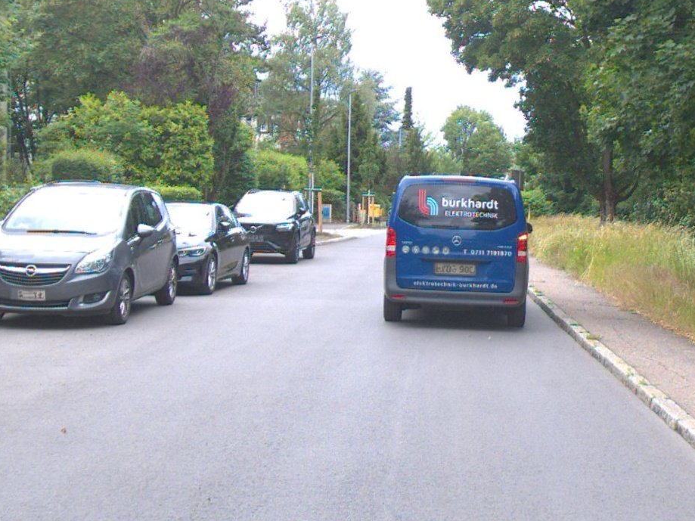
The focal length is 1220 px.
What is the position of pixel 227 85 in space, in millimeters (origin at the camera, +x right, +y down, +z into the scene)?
(-4511, -6266, 46289)

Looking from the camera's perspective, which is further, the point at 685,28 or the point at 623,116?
the point at 623,116

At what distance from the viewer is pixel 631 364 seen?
1137 centimetres

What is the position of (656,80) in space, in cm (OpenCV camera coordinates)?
(385, -214, 1491)

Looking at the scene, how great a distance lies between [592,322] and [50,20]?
34.6 meters

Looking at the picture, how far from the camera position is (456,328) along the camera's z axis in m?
15.4

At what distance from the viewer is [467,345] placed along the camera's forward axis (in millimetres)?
13415

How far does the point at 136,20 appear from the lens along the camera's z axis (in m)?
45.9

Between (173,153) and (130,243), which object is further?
(173,153)

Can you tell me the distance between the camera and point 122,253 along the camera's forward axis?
14.9 meters

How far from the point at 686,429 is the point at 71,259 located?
8.11m

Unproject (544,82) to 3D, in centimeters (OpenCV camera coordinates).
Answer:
(849, -730, 5186)

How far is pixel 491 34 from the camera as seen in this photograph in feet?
181

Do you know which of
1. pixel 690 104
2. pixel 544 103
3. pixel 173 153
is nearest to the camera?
pixel 690 104

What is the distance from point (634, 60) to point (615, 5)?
0.97 meters

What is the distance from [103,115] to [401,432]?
36576mm

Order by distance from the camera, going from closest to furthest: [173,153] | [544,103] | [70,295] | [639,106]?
[70,295]
[639,106]
[173,153]
[544,103]

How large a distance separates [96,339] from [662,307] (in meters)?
7.79

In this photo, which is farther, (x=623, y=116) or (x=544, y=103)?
(x=544, y=103)

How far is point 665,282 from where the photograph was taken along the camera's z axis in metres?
18.1

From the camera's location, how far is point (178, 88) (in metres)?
44.1

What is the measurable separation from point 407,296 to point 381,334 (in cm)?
62

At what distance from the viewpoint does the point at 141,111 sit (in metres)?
42.2
